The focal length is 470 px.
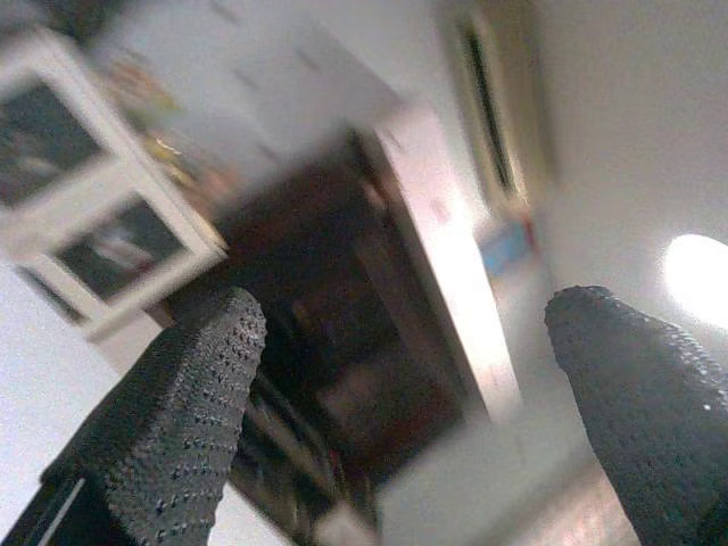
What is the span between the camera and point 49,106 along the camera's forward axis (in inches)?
39.60

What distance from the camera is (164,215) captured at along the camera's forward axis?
1.186m

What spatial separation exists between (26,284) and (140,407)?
0.656 metres

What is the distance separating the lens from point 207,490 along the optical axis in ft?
0.230

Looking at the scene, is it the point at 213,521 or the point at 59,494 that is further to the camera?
the point at 213,521

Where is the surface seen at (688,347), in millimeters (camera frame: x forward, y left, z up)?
(67, -47, -11)

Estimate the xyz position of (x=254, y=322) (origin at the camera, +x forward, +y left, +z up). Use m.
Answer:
(0.101, 0.025, -0.011)

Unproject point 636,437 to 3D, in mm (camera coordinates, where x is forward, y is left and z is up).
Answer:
(69, -41, -25)

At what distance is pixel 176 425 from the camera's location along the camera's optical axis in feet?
0.207

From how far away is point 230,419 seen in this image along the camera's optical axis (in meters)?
0.082

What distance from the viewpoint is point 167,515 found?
6.1cm

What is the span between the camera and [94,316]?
3.818ft

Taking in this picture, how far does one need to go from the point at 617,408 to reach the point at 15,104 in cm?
127.1

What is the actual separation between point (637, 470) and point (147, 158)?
1248mm

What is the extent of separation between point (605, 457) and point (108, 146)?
123.6 centimetres

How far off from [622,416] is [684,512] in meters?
0.015

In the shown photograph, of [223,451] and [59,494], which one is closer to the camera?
[59,494]

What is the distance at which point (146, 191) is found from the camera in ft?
3.761

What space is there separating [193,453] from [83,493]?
0.016 meters

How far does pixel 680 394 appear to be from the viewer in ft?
0.208
